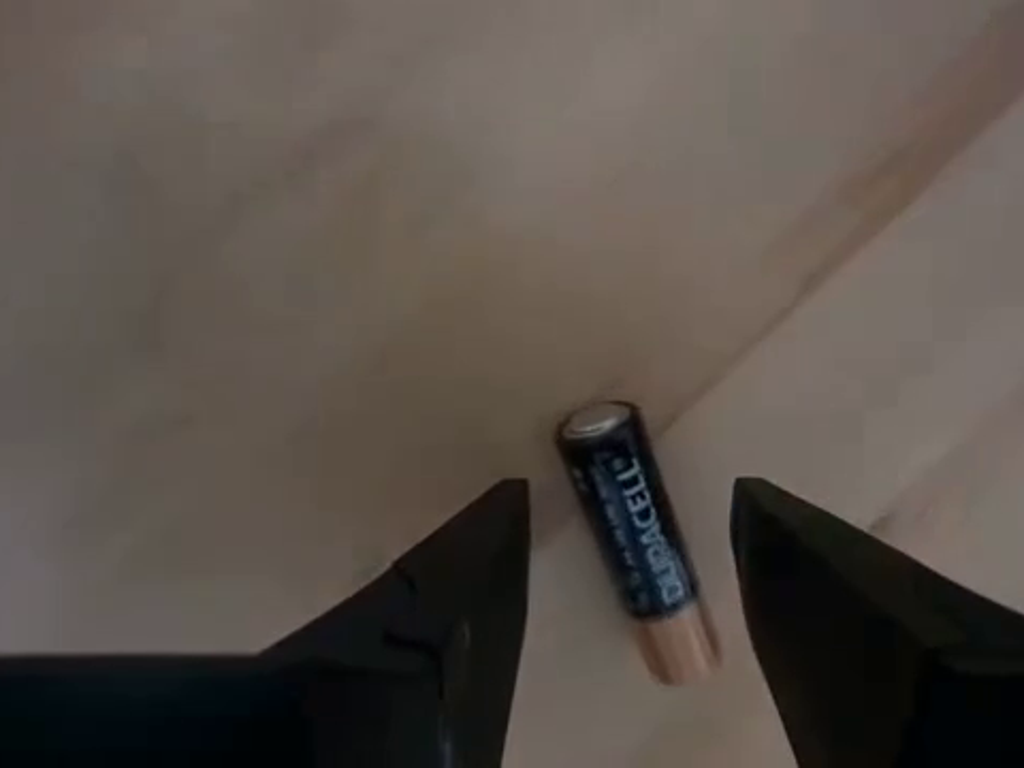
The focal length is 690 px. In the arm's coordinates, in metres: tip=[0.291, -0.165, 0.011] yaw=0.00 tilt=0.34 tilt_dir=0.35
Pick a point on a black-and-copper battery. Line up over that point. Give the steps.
Black-and-copper battery: pixel (602, 434)
Spot straight below the gripper: (625, 510)
Error right in the image ≈ -0.003 m
Error up in the image ≈ 0.012 m
Image right, in the arm's axes = (cos(yaw), sin(yaw)) = (cos(0.00), sin(0.00)) = (1.000, 0.000)
Image up, in the arm's axes = (-sin(yaw), cos(yaw)) = (0.000, 1.000)
Move = error right × image right + error up × image up = -0.003 × (1.000, 0.000) + 0.012 × (0.000, 1.000) = (-0.003, 0.012) m
New position = tip + move = (0.291, -0.165) + (-0.003, 0.012) = (0.288, -0.153) m
Length of the move = √((-0.003)² + 0.012²) = 0.012 m
Lined up already (within 0.02 m)? 0.012 < 0.02, so yes
